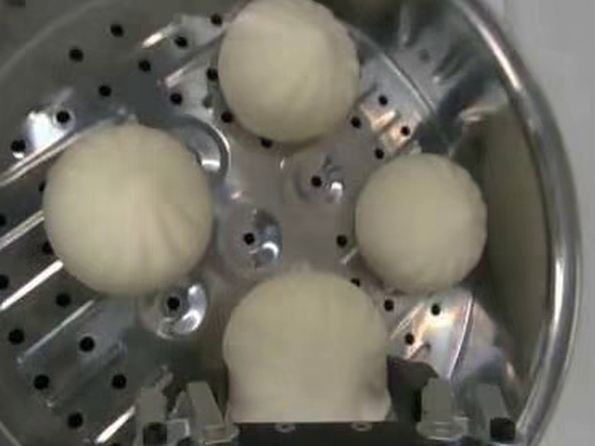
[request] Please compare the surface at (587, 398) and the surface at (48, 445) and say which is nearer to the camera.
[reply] the surface at (48, 445)
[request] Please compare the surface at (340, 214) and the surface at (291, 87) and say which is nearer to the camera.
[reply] the surface at (291, 87)
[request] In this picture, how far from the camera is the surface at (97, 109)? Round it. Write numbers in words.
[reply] twenty-six centimetres
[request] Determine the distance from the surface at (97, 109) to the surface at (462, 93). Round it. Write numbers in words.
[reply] nineteen centimetres
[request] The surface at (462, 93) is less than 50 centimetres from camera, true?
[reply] yes
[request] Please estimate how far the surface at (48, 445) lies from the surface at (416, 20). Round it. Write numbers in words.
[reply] twenty-seven centimetres
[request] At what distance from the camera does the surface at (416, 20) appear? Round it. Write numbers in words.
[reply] twenty-nine centimetres
